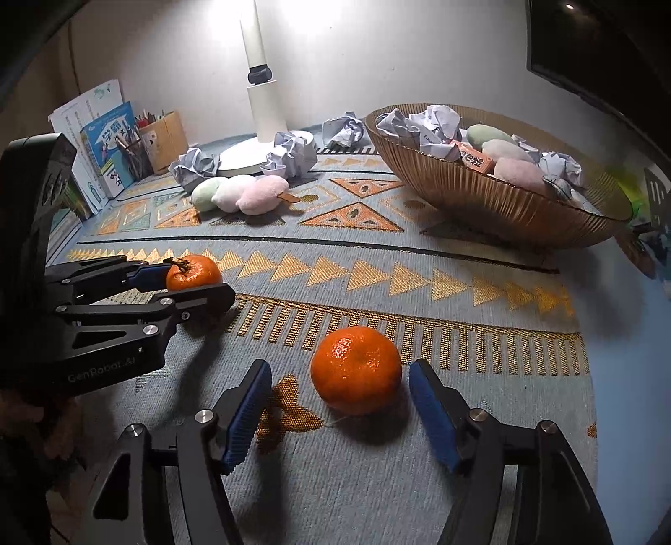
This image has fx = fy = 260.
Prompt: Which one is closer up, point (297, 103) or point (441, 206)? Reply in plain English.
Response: In the depth comparison of point (297, 103) and point (441, 206), the closer one is point (441, 206).

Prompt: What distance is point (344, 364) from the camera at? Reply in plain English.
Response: The distance from the camera to point (344, 364) comes out to 4 in.

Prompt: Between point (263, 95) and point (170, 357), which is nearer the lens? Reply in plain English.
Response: Of point (170, 357) and point (263, 95), the one in front from the camera's view is point (170, 357).

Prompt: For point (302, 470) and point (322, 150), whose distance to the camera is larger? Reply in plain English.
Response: Between point (302, 470) and point (322, 150), the object deeper in the scene is point (322, 150).

